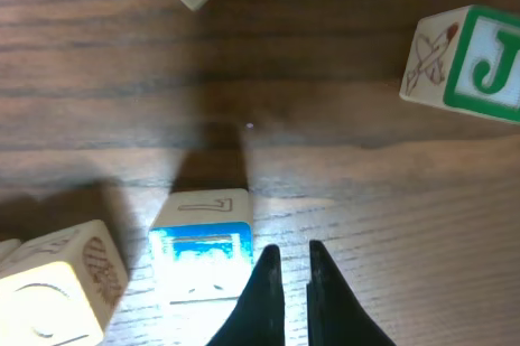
The separation between the fingertips and the green-edged cube located at (480, 54) measures 8.5 cm.
